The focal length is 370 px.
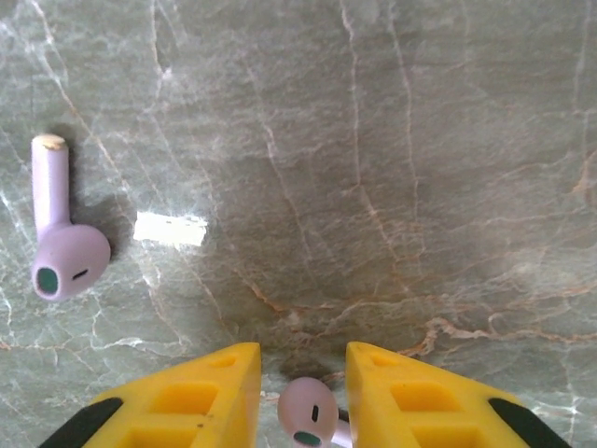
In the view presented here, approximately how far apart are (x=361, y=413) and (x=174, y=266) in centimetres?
5.1

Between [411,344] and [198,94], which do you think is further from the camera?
[411,344]

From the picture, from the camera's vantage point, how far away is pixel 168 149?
73 millimetres

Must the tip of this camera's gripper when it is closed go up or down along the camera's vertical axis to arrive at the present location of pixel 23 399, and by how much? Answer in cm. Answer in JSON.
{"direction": "down", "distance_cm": 1.7}

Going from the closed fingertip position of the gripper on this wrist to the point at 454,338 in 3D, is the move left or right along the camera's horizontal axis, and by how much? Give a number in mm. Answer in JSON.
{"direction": "right", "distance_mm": 36}

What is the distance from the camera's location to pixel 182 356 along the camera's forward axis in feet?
0.31

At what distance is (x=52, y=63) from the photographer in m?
0.07

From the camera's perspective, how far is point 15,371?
0.10 meters

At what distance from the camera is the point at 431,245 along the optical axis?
0.08 m

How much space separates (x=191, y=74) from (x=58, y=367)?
0.09m

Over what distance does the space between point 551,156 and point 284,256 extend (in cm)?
5.7

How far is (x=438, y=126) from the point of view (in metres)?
0.07

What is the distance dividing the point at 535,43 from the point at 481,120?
0.048 ft

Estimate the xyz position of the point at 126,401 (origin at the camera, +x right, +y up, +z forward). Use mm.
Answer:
(-31, -31, 63)

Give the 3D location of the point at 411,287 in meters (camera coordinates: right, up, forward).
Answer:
(0.025, -0.015, 0.082)

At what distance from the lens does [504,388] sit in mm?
92

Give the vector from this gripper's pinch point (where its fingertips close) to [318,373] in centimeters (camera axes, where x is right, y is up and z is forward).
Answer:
(0.4, -0.4, 0.1)

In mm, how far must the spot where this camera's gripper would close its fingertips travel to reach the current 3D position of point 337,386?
12

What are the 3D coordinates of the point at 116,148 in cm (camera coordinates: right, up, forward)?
(-3.8, 1.5, 7.4)

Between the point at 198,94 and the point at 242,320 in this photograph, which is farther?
the point at 242,320

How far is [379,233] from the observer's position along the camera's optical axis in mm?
77

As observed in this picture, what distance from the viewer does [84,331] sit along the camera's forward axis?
0.308ft

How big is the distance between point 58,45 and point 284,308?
0.230ft

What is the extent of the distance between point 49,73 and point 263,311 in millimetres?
66
